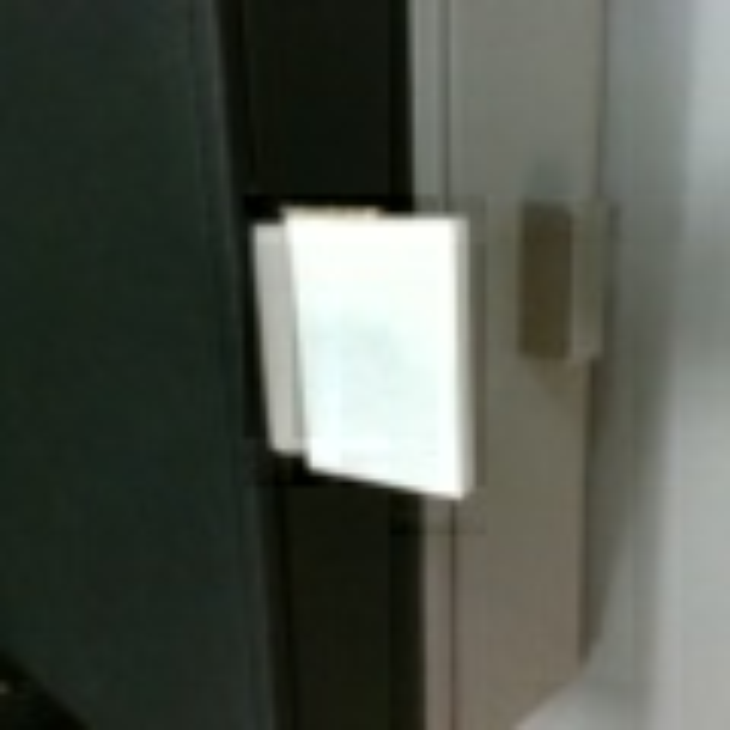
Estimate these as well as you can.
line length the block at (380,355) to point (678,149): 11.0 cm
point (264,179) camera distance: 15.7 cm
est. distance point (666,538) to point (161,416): 13.9 cm
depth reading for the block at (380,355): 14.7 cm
